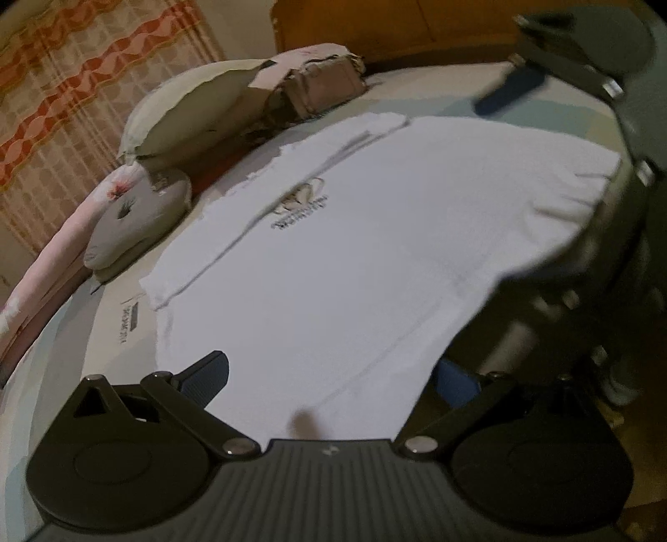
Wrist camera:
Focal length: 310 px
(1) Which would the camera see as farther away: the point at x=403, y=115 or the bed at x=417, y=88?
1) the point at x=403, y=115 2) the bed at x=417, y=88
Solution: 2
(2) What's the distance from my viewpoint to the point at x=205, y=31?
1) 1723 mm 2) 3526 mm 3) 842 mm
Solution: 1
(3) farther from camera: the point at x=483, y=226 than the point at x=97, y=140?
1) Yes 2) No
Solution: 2
